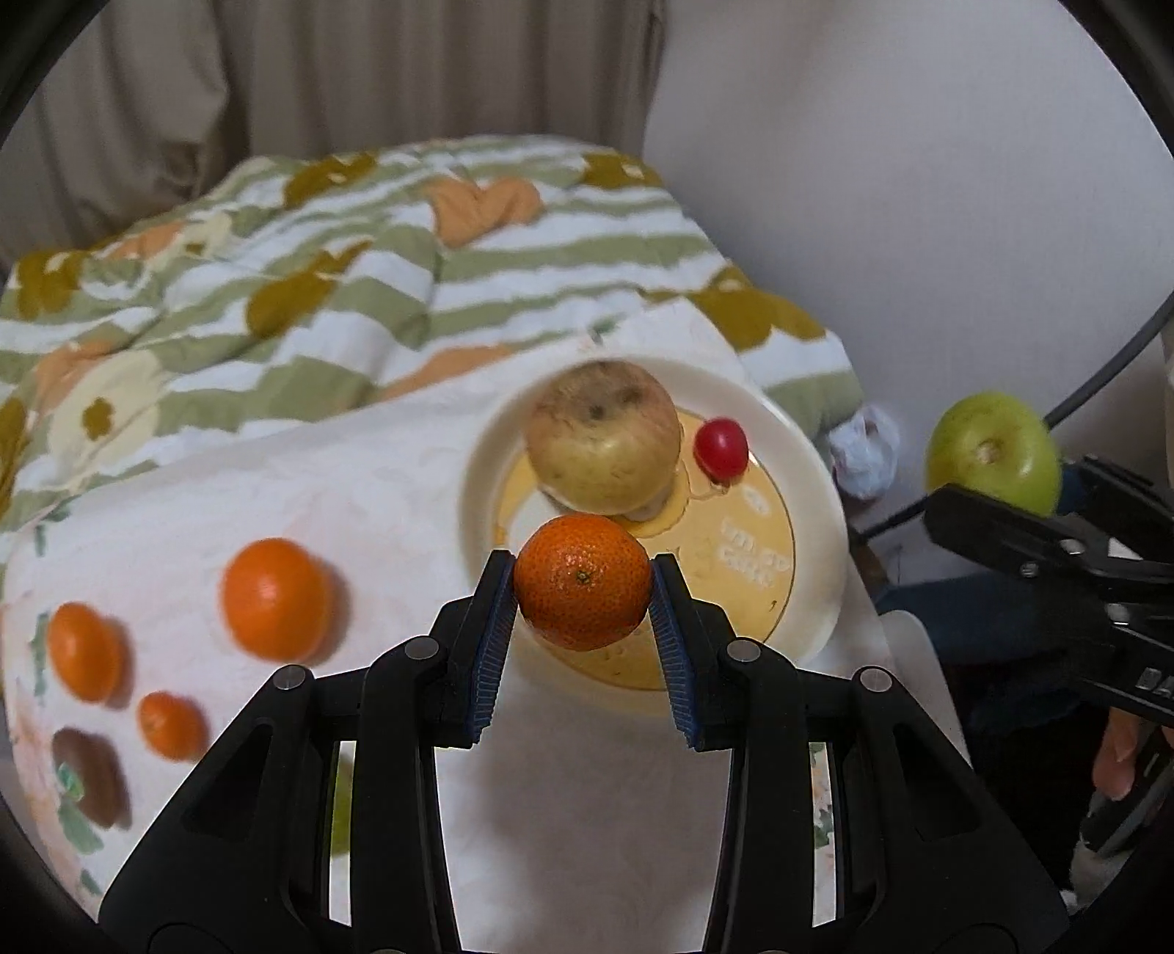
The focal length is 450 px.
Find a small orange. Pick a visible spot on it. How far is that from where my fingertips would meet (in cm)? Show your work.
Where the fingertips would meet: at (583, 567), depth ≈ 13.1 cm
Small orange: at (580, 574), depth ≈ 10.1 cm
Forward = object depth − fingertip depth = 10.1 − 13.1 = -3.0 cm
Right of the fingertips ≈ -0.1 cm
Down from the fingertips ≈ -0.6 cm
Distance = √(forward² + right² + down²) = √((-3.0)² + (-0.1)² + (-0.6)²) = 3.1 cm
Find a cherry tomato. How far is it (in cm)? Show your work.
Pixel: (719, 445)
Edge pixels: (721, 418), (721, 483)
Apparent span = 483 − 418 = 65 px
Actual span ≈ 3.5 cm
Depth = focal length × actual span / apparent span = 450 × 3.5 / 65 = 24.2 cm
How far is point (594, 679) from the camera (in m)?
0.181
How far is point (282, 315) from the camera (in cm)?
49.7
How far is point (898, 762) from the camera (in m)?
0.043
